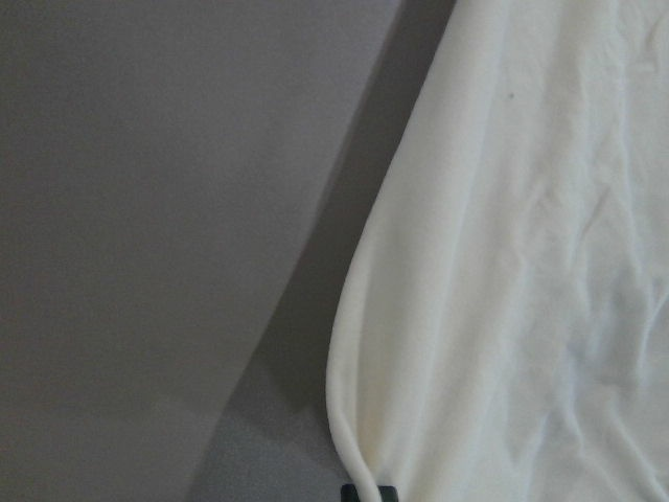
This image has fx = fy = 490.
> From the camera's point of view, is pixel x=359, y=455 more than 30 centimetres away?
Nope.
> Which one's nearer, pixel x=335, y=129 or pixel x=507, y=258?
Pixel x=335, y=129 is closer to the camera.
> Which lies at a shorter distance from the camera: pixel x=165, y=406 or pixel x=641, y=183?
Pixel x=165, y=406 is closer to the camera.
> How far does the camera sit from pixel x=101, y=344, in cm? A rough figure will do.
I'd say 15 centimetres.
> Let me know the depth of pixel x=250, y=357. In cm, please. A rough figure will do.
It's roughly 16 centimetres from the lens.
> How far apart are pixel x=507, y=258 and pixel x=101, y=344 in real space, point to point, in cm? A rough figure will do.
It comes to 15 centimetres.
